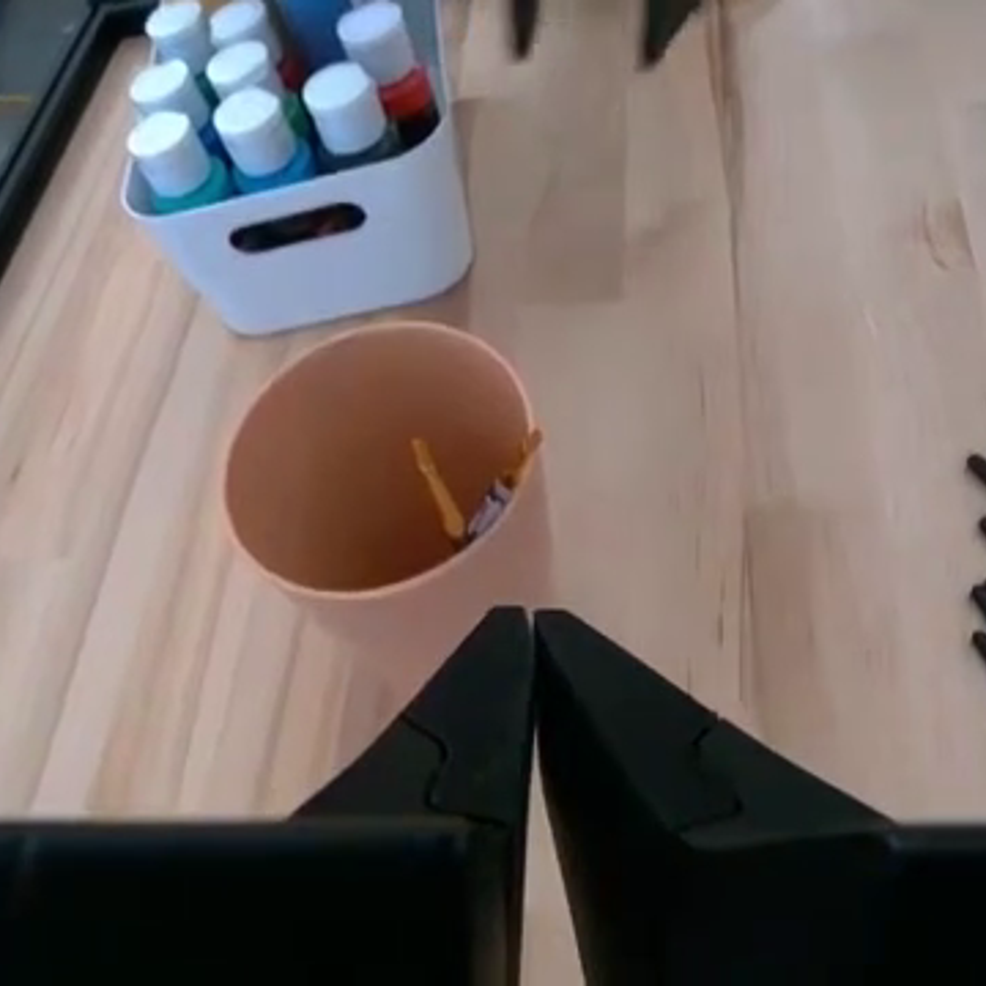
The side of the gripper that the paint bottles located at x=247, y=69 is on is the left.
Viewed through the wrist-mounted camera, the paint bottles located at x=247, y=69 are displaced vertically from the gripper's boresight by 9.7 cm up.
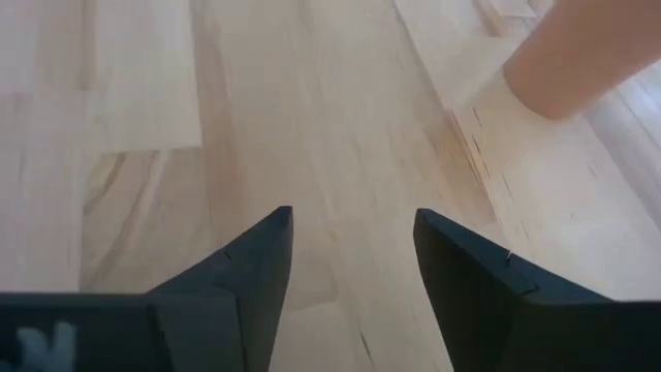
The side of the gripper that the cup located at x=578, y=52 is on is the right.
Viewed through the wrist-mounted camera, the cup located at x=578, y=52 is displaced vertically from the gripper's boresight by 6.1 cm up.
